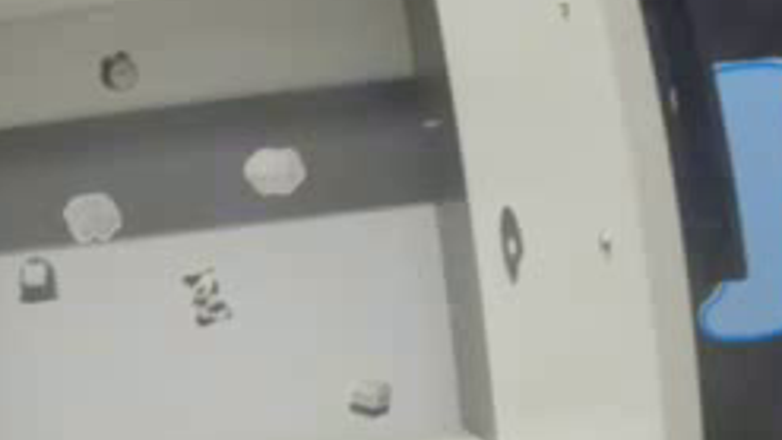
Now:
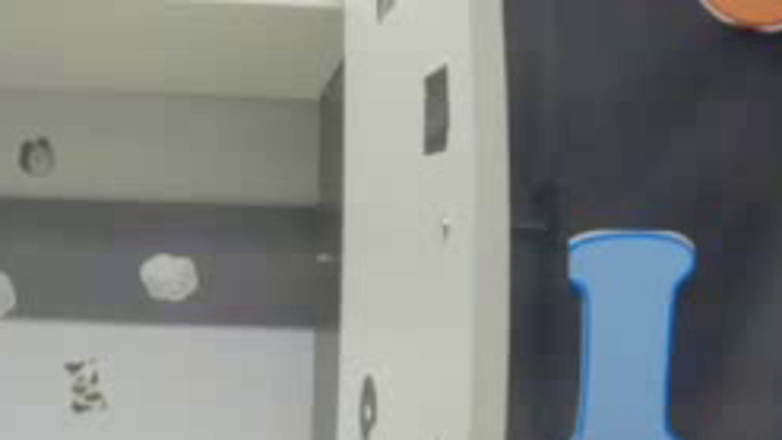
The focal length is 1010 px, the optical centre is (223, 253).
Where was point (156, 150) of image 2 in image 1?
[237, 44]
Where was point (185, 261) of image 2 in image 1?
[288, 152]
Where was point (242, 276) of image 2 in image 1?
[349, 159]
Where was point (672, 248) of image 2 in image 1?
out of view
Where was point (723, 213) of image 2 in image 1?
out of view
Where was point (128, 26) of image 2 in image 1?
out of view
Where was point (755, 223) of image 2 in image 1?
out of view
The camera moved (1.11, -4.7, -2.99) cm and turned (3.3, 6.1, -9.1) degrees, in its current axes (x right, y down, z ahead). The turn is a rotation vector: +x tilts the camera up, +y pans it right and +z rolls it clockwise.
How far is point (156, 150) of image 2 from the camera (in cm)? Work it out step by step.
Match in image 1: (237, 44)
Lens distortion: too large to triangulate
Estimated depth ≈ 82.2 cm
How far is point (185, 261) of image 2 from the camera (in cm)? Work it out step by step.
Match in image 1: (288, 152)
Lens distortion: too large to triangulate
Estimated depth ≈ 82.0 cm
